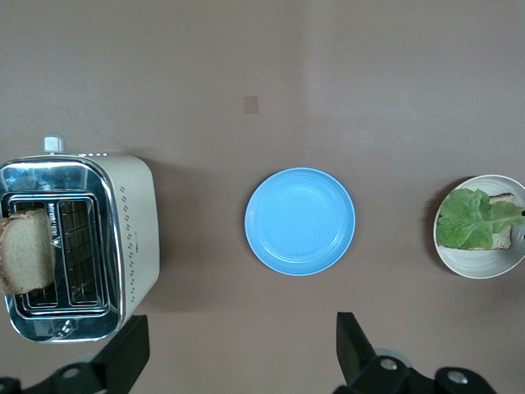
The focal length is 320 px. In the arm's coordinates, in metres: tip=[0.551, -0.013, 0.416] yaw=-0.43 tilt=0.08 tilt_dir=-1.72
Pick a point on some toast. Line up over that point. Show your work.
Toast: at (26, 237)
Where the gripper would land: (254, 198)
Offset right in the image ~ -0.277 m
Offset up in the image ~ -0.015 m
Image right, in the arm's axes = (cos(yaw), sin(yaw)) = (cos(-0.43), sin(-0.43)) = (0.909, -0.417)
Image up, in the arm's axes = (-sin(yaw), cos(yaw)) = (0.417, 0.909)
Move = offset right * image right + offset up * image up = -0.277 * (0.909, -0.417) + (-0.015) * (0.417, 0.909) = (-0.258, 0.102) m
Goal = tip + move = (0.551, -0.013) + (-0.258, 0.102) = (0.293, 0.089) m
Distance to move = sqrt((-0.258)**2 + 0.102**2) = 0.277 m
Lined up before moving (within 0.02 m)? 0.277 >= 0.02, so no
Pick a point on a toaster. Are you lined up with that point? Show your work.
Toaster: at (97, 196)
Where the gripper would land: (254, 198)
Offset right in the image ~ -0.193 m
Offset up in the image ~ 0.032 m
Image right, in the arm's axes = (cos(yaw), sin(yaw)) = (cos(-0.43), sin(-0.43)) = (0.909, -0.417)
Image up, in the arm's axes = (-sin(yaw), cos(yaw)) = (0.417, 0.909)
Move = offset right * image right + offset up * image up = -0.193 * (0.909, -0.417) + 0.032 * (0.417, 0.909) = (-0.162, 0.110) m
Goal = tip + move = (0.551, -0.013) + (-0.162, 0.110) = (0.389, 0.097) m
Distance to move = sqrt((-0.162)**2 + 0.110**2) = 0.196 m
Lined up (within 0.02 m)? 0.196 >= 0.02, so no
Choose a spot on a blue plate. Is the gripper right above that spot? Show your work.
Blue plate: at (299, 221)
Where the gripper would land: (254, 198)
Offset right in the image ~ 0.082 m
Offset up in the image ~ -0.047 m
Image right, in the arm's axes = (cos(yaw), sin(yaw)) = (cos(-0.43), sin(-0.43)) = (0.909, -0.417)
Image up, in the arm's axes = (-sin(yaw), cos(yaw)) = (0.417, 0.909)
Move = offset right * image right + offset up * image up = 0.082 * (0.909, -0.417) + (-0.047) * (0.417, 0.909) = (0.055, -0.077) m
Goal = tip + move = (0.551, -0.013) + (0.055, -0.077) = (0.606, -0.090) m
Distance to move = sqrt(0.055**2 + (-0.077)**2) = 0.095 m
Lined up (within 0.02 m)? 0.095 >= 0.02, so no
